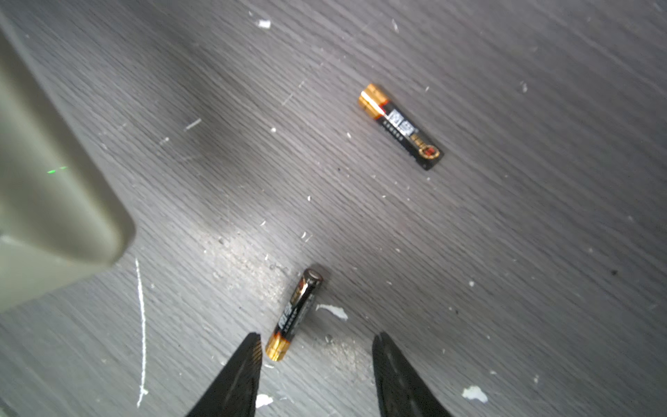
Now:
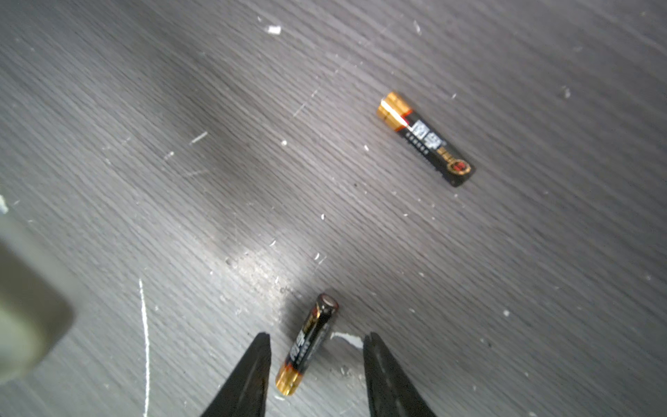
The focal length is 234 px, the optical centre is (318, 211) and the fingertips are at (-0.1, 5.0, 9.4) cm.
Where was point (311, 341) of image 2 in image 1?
[297, 311]
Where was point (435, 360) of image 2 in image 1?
[409, 327]
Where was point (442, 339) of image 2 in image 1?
[415, 308]
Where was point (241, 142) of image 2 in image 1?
[234, 129]
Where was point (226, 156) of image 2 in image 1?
[219, 142]
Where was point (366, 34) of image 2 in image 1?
[349, 31]
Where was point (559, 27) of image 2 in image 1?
[518, 29]
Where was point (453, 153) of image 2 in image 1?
[424, 139]
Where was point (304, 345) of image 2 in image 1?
[291, 314]
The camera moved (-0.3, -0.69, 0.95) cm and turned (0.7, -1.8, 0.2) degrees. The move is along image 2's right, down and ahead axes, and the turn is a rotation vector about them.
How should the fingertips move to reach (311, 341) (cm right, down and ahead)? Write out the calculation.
Match in image 1: (297, 311)
Lens distortion: small
Corrected for the turn = (297, 311) rotated by (-0.7, 1.8, -0.2) degrees = (305, 314)
Disparity in y = 314 - 341 = -27 px
Pixels from centre = 314 - 211 = 103 px
Depth = (focal length × move down - pixels from centre × move ahead) / disparity = (234 × (-0.69) - 103 × 0.95) / (-27) = (-161.46 - 97.85) / (-27) = -259.31 / (-27) = 9.6 cm
Right of the camera ≈ -0.3 cm
Down from the camera ≈ 5.0 cm
Offset = (right, down, depth) - fingertips = (-0.3, 5.0, 9.6) - (-0.1, 5.0, 9.4) = (-0.2, 0.0, 0.2) cm
Between the fingers? yes
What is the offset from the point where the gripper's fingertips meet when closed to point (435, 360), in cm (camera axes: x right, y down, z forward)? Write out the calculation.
Match in image 1: (409, 327)
Lens distortion: small
Corrected for the turn = (409, 327) rotated by (-0.7, 1.8, -0.2) degrees = (419, 332)
Disparity in y = 332 - 360 = -28 px
Pixels from centre = 332 - 211 = 121 px
Depth = (focal length × move down - pixels from centre × move ahead) / disparity = (234 × (-0.69) - 121 × 0.95) / (-28) = (-161.46 - 114.95) / (-28) = -276.41 / (-28) = 9.9 cm
Right of the camera ≈ 5.0 cm
Down from the camera ≈ 5.9 cm
Offset = (right, down, depth) - fingertips = (5.0, 5.9, 9.9) - (-0.1, 5.0, 9.4) = (5.1, 0.9, 0.5) cm
Between the fingers? no
